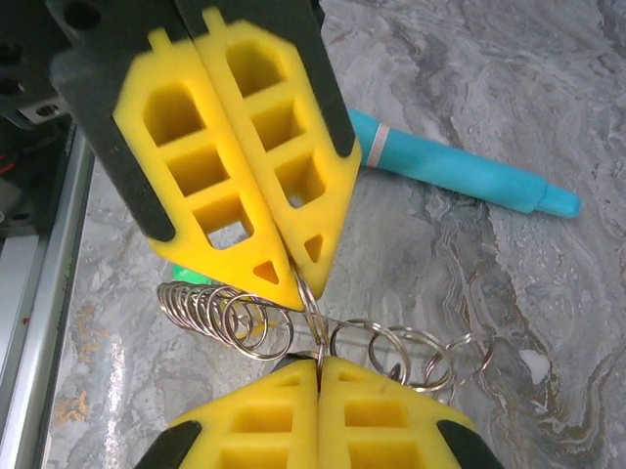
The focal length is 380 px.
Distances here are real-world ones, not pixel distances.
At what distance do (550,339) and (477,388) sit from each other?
67mm

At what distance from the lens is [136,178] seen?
0.07 m

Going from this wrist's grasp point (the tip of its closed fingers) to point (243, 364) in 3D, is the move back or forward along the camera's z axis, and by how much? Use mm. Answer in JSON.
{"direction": "forward", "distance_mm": 138}

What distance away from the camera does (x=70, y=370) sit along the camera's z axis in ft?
0.73

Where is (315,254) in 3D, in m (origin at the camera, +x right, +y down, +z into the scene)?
(0.000, 0.005, 0.091)

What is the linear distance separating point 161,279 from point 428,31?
0.45 meters

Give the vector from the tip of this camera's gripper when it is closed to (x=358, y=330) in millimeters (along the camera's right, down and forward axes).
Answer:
(28, 27, 157)

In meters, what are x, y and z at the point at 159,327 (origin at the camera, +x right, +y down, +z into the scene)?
(-0.098, 0.059, 0.241)

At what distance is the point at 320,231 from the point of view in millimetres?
88

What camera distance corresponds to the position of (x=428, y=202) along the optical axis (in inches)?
12.56

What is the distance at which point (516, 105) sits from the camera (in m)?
0.41

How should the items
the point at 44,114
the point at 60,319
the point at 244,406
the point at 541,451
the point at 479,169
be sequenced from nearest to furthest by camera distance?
the point at 244,406 → the point at 44,114 → the point at 541,451 → the point at 60,319 → the point at 479,169

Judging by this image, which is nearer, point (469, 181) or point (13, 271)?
point (13, 271)

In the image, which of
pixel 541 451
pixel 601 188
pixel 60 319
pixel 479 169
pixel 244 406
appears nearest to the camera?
pixel 244 406

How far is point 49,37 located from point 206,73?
0.120 ft

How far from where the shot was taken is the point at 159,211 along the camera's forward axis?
7.6 centimetres

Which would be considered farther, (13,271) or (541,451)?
(13,271)

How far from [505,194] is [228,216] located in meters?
0.28

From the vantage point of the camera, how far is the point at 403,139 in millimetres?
308

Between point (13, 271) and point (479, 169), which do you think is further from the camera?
point (479, 169)

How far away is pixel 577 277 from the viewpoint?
0.29 meters

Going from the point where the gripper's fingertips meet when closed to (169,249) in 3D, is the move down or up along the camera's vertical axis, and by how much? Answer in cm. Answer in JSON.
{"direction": "up", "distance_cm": 3.2}

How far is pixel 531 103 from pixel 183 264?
454 millimetres

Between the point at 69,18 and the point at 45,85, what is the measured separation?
31 mm

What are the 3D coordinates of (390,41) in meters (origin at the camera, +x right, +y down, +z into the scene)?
(0.094, -0.239, 0.469)

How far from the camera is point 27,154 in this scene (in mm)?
302

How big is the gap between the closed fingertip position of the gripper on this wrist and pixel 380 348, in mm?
160
